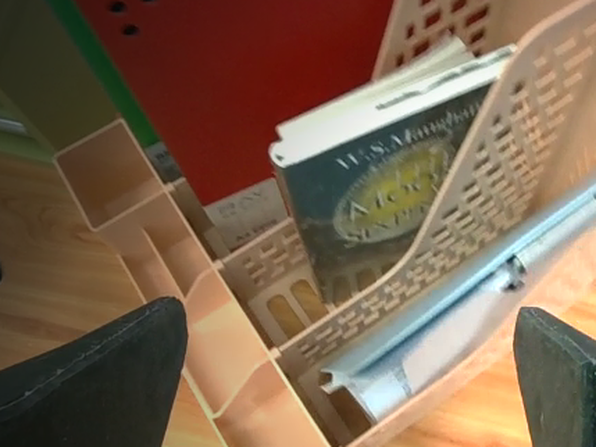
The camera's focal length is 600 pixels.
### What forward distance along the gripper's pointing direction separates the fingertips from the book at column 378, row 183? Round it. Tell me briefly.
Still 0.18 metres.

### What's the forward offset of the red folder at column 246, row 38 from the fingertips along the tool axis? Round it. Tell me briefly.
I'd say 0.21 metres.

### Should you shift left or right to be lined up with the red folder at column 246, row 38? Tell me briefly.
Confirmed: left.

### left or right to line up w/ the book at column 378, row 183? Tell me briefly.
I'd say right.

